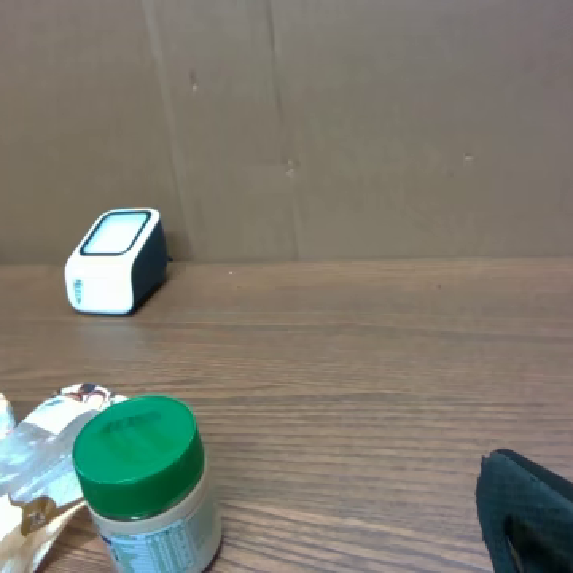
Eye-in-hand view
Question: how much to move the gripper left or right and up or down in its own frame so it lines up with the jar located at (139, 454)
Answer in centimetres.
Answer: 5 to the left and 11 down

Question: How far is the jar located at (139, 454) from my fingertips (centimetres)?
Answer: 17

